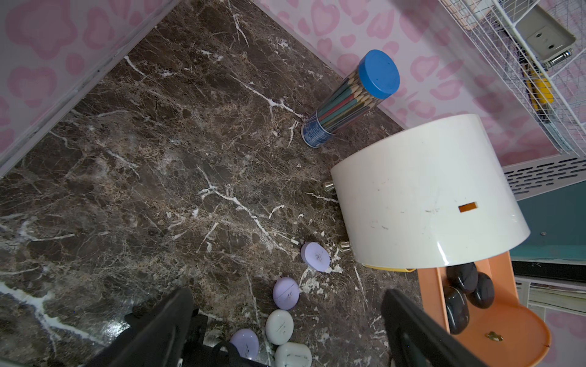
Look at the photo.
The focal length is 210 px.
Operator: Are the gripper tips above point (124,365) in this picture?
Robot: Yes.
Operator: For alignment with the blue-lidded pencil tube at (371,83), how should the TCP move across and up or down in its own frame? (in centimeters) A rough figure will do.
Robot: Move the gripper 12 centimeters to the right and 7 centimeters up.
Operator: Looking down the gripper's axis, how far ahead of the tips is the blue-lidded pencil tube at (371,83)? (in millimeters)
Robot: 255 millimeters forward.
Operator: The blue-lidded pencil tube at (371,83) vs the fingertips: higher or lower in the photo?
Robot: The blue-lidded pencil tube at (371,83) is higher in the photo.
